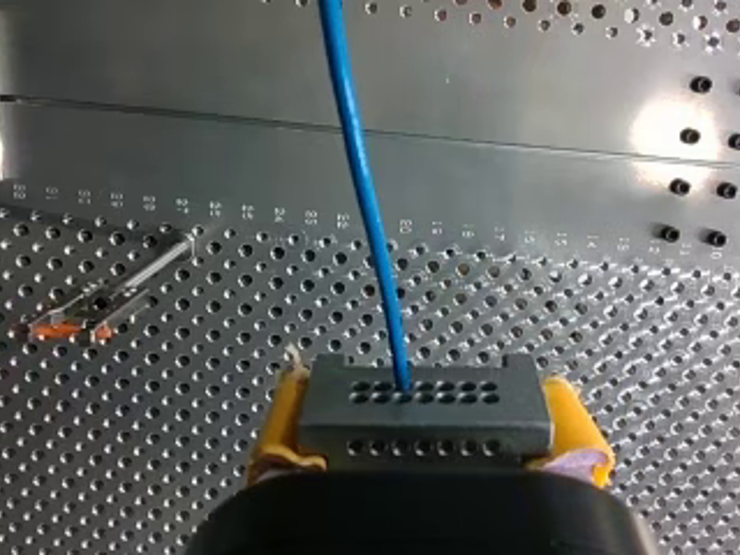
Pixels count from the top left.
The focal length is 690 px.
Operator: Camera-to-surface at (121, 354) range? Answer in a sentence.
Robot: The camera sees the surface at (121, 354) at a depth of 48.0 cm.
Operator: How far back from the lens is the surface at (720, 449)? Answer in a sentence.
Robot: Relative to the camera, the surface at (720, 449) sits at a depth of 47.4 cm.
Operator: camera to the surface at (396, 200) distance pls
Answer in a sentence.
Robot: The surface at (396, 200) has a depth from the camera of 43.7 cm.
Operator: From this vantage point, how far off is the surface at (459, 79)? Answer in a sentence.
Robot: The distance from the camera to the surface at (459, 79) is 41.5 cm.
Operator: Check whether the distance from the camera to the surface at (216, 107) is below 80 cm.
Robot: Yep
Operator: What's the distance to the surface at (401, 128) from the camera position? Answer in a sentence.
Robot: In camera coordinates, the surface at (401, 128) has a depth of 42.5 cm.
Operator: Camera-to-surface at (570, 253) range? Answer in a sentence.
Robot: The distance from the camera to the surface at (570, 253) is 44.1 cm.
